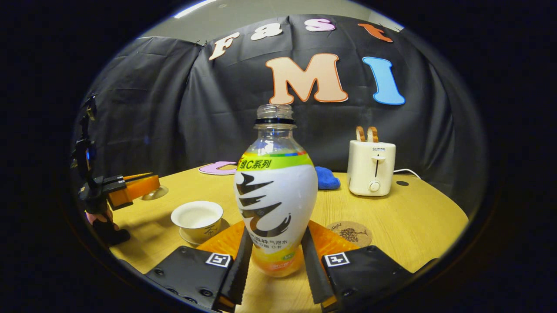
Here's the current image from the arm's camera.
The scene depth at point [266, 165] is 8.5 cm.
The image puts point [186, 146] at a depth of 106.6 cm.
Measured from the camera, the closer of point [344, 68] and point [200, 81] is point [344, 68].
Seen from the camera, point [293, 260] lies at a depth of 10.9 cm.
